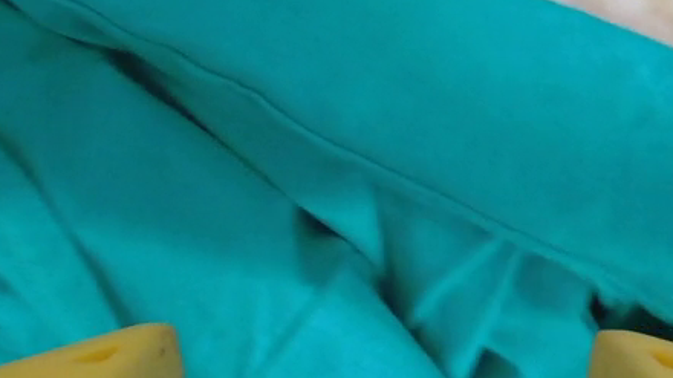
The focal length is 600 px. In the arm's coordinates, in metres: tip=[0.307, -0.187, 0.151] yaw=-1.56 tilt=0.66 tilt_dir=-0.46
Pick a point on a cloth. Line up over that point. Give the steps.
Cloth: at (364, 195)
Where the gripper would land: (258, 274)
Error right in the picture ≈ 0.022 m
Error up in the picture ≈ 0.028 m
Picture right, in the arm's axes = (cos(yaw), sin(yaw)) = (cos(-1.56), sin(-1.56)) = (0.011, -1.000)
Picture up, in the arm's axes = (-sin(yaw), cos(yaw)) = (1.000, 0.011)
Move = error right × picture right + error up × picture up = 0.022 × (0.011, -1.000) + 0.028 × (1.000, 0.011) = (0.028, -0.022) m
Target = tip + move = (0.307, -0.187) + (0.028, -0.022) = (0.335, -0.209) m
Distance to move = √(0.028² + (-0.022)²) = 0.036 m
Lined up to begin with (within 0.02 m)? 0.036 ≥ 0.02, so no
